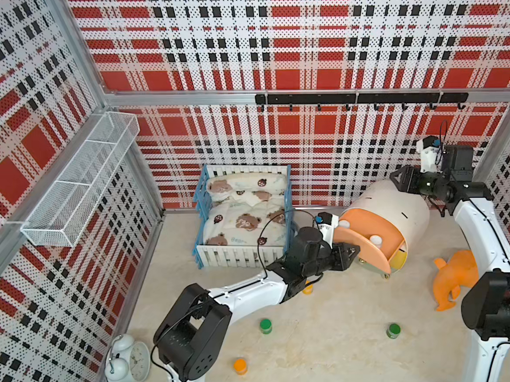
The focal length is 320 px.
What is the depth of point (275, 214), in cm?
109.5
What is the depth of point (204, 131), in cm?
103.4
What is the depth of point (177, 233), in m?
1.187
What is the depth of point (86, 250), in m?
0.864
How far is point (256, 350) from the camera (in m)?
0.895
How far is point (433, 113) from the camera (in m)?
0.983
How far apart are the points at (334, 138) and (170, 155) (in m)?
0.566
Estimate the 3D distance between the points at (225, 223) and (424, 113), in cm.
72.3
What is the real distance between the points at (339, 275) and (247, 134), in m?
0.548
